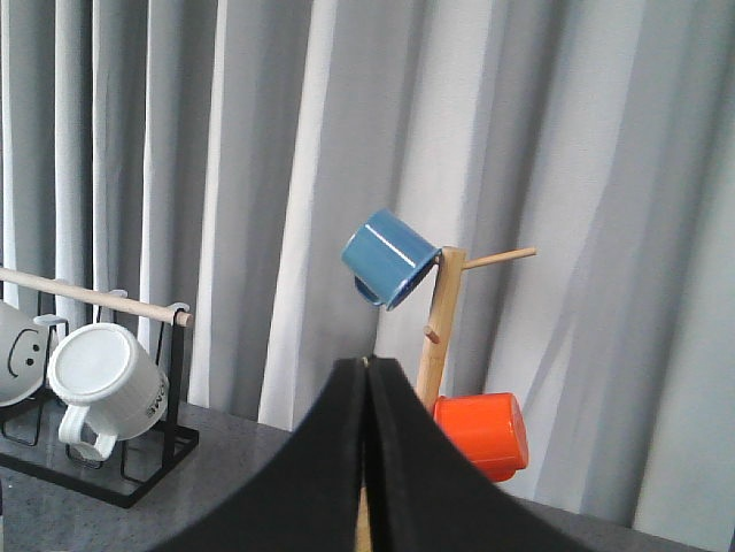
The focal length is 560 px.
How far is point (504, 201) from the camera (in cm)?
61.9
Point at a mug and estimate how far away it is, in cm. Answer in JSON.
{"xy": [113, 388], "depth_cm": 49.5}
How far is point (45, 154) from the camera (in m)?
0.798
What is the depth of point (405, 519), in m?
0.061
